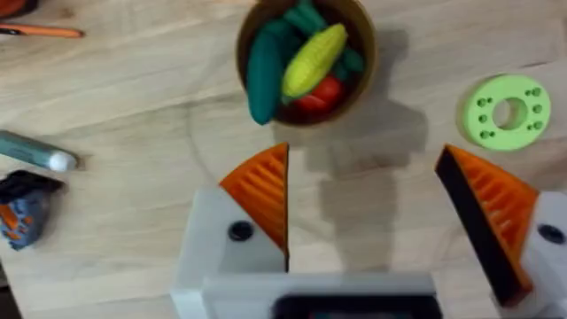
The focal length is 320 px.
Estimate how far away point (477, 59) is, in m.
0.397
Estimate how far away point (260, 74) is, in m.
0.341
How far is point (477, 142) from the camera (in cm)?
39.3
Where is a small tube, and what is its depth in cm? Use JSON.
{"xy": [27, 150], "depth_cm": 45.7}
